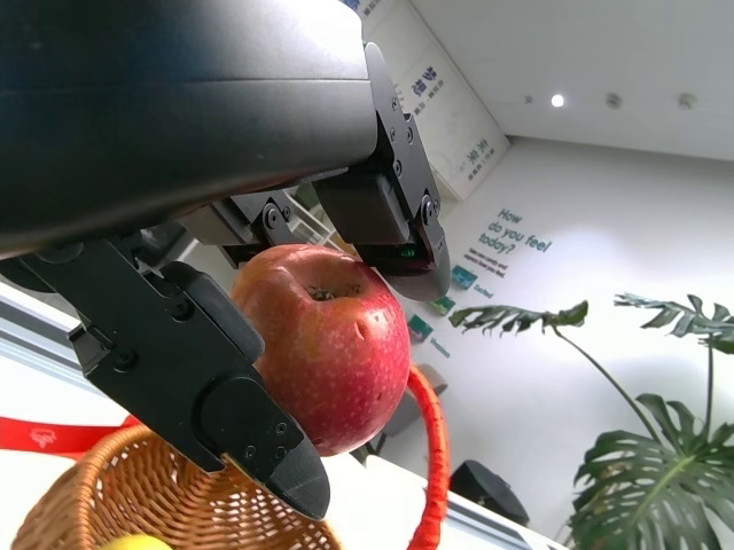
> Point (416, 94) and point (694, 445): which is further from the camera?
point (416, 94)
> hey which is further back, the basket at (139, 494) or the red apple at (327, 345)
the basket
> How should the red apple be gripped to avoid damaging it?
Gently, with even pressure.
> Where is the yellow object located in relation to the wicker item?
The yellow object is in the wicker basket.
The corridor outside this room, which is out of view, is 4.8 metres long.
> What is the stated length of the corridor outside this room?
The corridor is stated to be 4.8 metres long.
> Point (565, 262) is less than 2 m from camera, true? Reply YES or NO.
NO
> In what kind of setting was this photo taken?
An indoor room with white walls.
